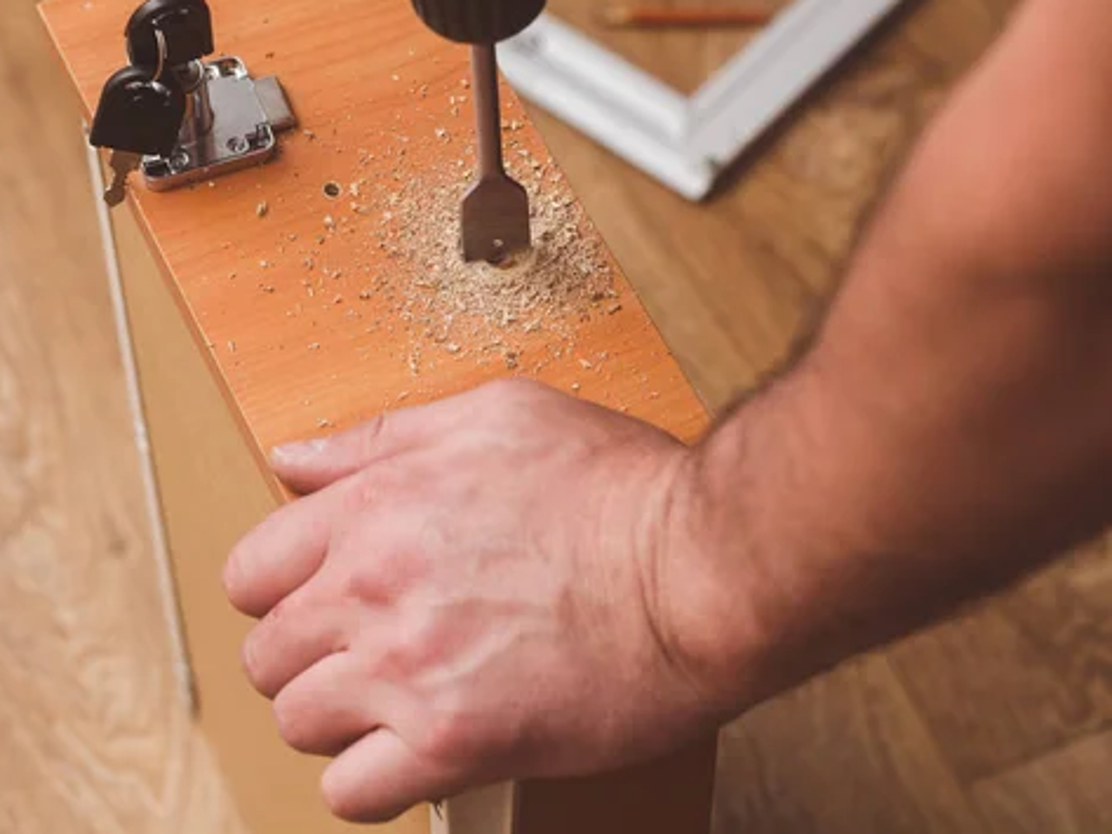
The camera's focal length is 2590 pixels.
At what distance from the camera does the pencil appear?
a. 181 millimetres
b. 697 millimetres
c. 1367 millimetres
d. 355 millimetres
c.
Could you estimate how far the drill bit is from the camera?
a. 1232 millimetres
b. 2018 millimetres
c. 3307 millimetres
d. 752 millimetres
d.
